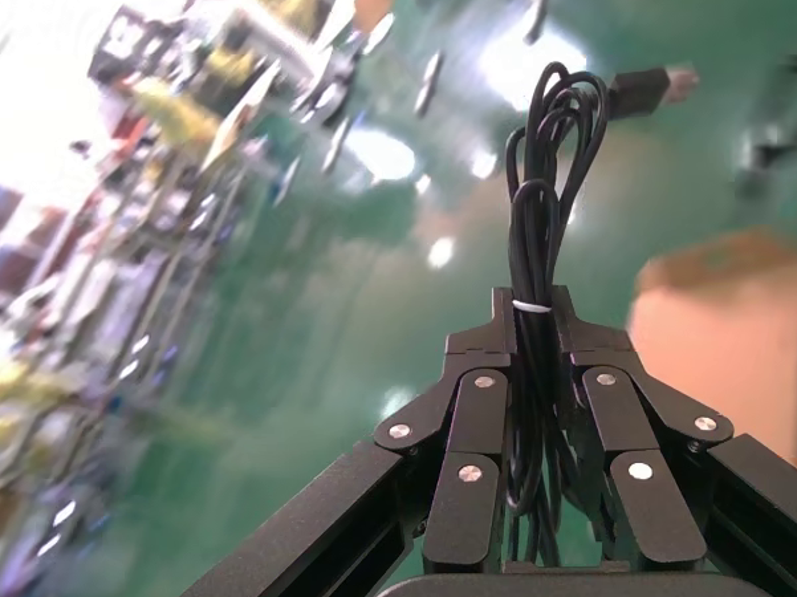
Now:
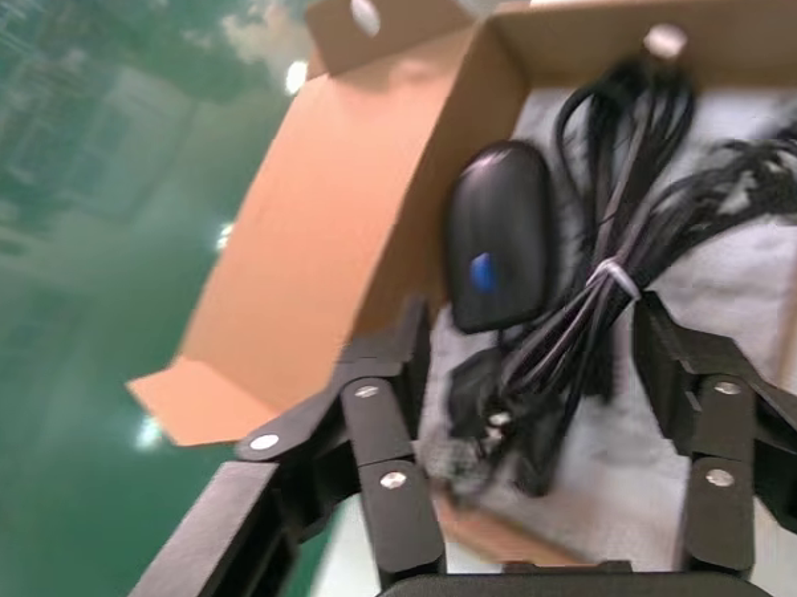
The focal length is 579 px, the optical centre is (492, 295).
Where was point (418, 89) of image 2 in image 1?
[777, 299]
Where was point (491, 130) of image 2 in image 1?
out of view
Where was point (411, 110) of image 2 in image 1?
[777, 313]
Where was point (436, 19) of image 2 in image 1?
[779, 256]
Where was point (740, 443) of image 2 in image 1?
on the gripper
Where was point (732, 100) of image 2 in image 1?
out of view
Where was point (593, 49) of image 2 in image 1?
out of view
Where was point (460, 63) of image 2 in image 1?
out of view
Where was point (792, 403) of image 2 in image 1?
on the gripper
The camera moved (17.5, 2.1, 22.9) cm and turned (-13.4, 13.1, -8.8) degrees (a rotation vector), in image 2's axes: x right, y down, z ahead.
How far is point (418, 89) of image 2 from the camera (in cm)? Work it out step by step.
In image 1: (777, 299)
Lens distortion: small
With the camera's turn undone = (777, 299) rotated by (13.4, -13.1, 8.8) degrees = (637, 198)
Parallax in x = 637 − 418 = 219 px
Pixels from centre = 637 − 492 = 145 px
Depth = (focal length × move right − pixels from centre × move ahead) ÷ parallax = (579 × 17.5 − 145 × 22.9) ÷ 219 = (10132.5 − 3320.5) ÷ 219 = 6812 ÷ 219 = 31.1 cm
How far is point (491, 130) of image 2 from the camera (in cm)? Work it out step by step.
In image 1: out of view, so can't triangulate
Estimated depth ≈ 30.9 cm
